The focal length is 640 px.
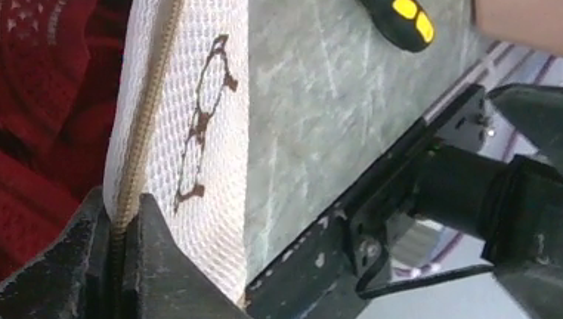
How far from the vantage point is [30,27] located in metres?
0.17

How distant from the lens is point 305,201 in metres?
0.45

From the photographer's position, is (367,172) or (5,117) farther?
(367,172)

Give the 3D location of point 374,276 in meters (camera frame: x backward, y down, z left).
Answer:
(-0.542, 0.094, -0.071)

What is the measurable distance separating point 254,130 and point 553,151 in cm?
15.5

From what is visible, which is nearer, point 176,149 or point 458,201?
point 176,149

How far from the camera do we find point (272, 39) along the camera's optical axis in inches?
14.75

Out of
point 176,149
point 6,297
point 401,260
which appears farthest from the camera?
point 401,260

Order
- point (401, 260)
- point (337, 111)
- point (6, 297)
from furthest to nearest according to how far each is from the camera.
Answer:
point (401, 260), point (337, 111), point (6, 297)

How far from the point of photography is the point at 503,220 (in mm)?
483

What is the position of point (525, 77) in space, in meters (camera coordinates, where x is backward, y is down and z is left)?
(-0.663, -0.080, -0.227)

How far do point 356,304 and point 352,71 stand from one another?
0.663 feet

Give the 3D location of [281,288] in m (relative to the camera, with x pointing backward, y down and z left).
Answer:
(-0.458, 0.090, 0.002)

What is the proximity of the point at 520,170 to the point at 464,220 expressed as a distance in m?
0.06

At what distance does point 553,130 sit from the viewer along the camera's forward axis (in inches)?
11.76

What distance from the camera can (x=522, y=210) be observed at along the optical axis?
1.535ft

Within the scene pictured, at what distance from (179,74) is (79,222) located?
4.9 cm

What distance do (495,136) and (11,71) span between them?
542mm

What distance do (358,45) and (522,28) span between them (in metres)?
0.15

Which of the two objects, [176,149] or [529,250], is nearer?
[176,149]

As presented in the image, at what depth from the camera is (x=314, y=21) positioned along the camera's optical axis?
399mm

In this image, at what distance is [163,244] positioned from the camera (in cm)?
10.5

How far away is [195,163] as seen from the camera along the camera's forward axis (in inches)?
6.58
